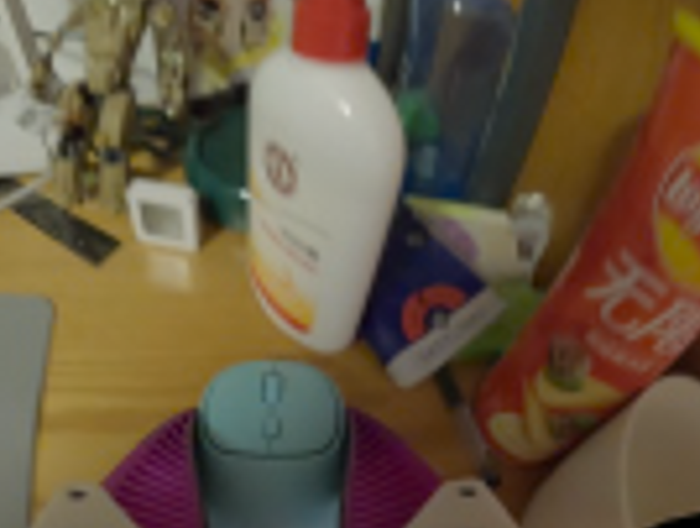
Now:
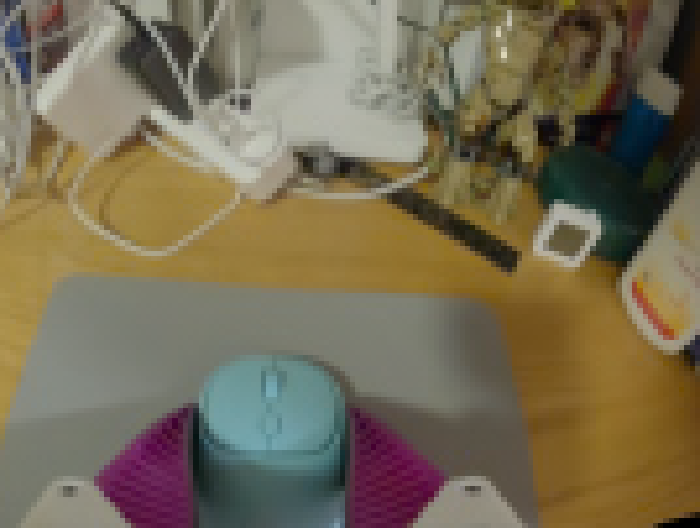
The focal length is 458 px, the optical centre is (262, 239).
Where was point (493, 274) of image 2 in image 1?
[78, 266]
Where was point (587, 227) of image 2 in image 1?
[176, 204]
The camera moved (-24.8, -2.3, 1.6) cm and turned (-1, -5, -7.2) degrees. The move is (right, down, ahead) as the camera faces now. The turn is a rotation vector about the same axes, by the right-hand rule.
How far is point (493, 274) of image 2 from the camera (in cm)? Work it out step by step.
In image 1: (78, 266)
Lens distortion: too large to triangulate
Depth by eye ≈ 27.3 cm
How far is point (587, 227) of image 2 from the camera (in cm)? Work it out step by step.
In image 1: (176, 204)
Lens distortion: too large to triangulate
Depth by eye ≈ 25.6 cm
